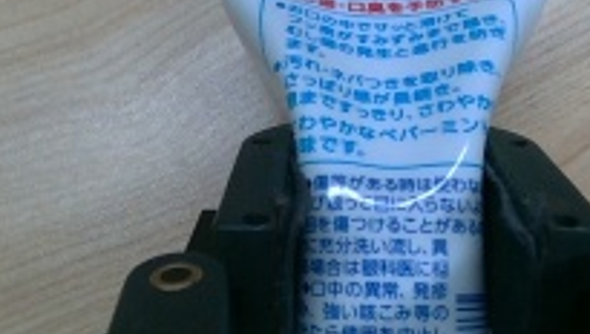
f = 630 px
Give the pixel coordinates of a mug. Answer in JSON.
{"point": null}
